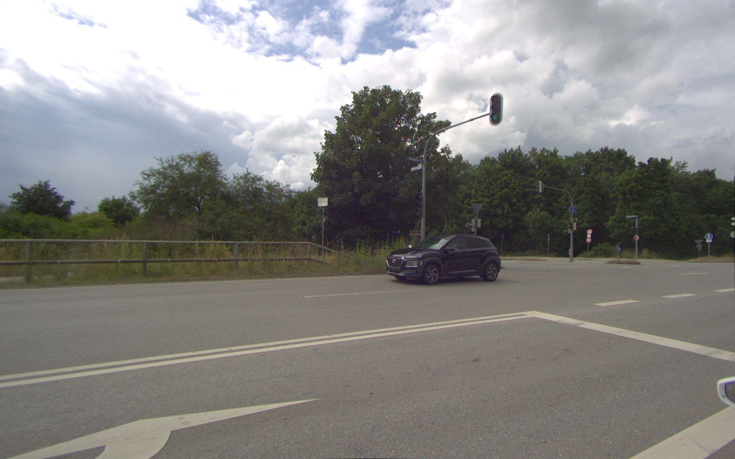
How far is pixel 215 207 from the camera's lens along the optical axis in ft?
63.6

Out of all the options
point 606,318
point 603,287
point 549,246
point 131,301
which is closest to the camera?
point 606,318

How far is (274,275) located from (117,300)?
16.5 feet

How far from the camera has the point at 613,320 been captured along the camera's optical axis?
6605 mm

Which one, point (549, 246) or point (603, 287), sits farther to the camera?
point (549, 246)

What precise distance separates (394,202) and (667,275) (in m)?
12.6

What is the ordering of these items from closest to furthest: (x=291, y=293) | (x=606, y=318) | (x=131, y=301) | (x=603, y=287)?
(x=606, y=318) → (x=131, y=301) → (x=291, y=293) → (x=603, y=287)

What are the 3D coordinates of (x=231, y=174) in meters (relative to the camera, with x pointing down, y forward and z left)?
(-3.65, 24.88, 9.14)

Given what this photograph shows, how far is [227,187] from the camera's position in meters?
22.1

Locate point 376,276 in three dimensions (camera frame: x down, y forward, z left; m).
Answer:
(1.42, 12.57, -0.22)

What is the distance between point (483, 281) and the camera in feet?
38.7

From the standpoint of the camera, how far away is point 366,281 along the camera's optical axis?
1118 cm

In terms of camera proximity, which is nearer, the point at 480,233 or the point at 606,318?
the point at 606,318

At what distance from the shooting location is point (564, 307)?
7859mm

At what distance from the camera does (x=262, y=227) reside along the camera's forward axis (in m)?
18.5

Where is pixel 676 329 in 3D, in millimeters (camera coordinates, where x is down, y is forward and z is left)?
(1507, 6086, -4948)

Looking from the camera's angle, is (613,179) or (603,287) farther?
(613,179)

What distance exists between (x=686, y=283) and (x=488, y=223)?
40.5 meters

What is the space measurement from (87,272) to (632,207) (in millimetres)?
49394

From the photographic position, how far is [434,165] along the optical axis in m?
22.1

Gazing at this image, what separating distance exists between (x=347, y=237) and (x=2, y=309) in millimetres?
16962

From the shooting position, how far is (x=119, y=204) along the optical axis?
168 feet

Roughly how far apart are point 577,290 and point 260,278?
9024 mm
